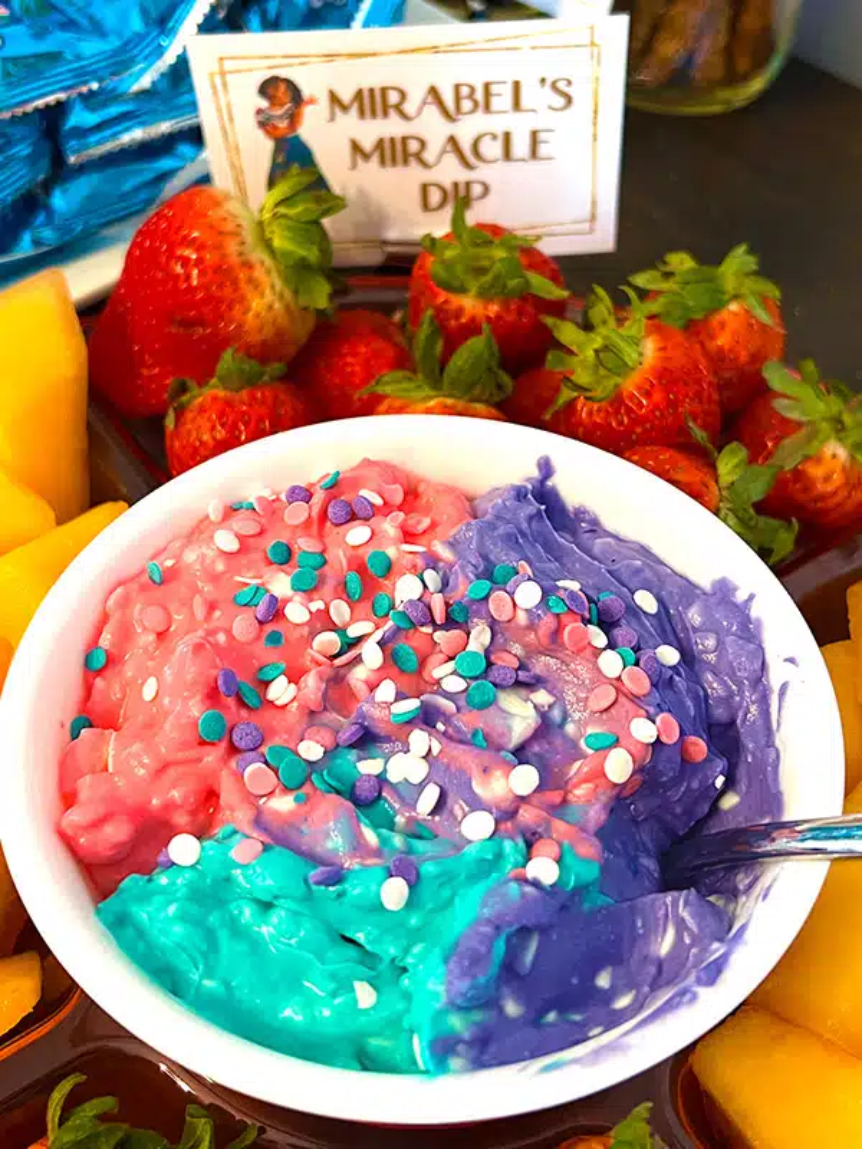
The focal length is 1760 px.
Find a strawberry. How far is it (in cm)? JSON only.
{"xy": [213, 289], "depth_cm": 34.2}
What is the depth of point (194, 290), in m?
0.34
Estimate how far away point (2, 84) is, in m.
0.37
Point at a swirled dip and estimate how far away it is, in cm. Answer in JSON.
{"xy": [411, 771], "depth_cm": 28.2}
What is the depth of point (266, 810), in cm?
27.8
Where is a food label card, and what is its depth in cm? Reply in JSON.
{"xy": [427, 127], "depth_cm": 36.3}
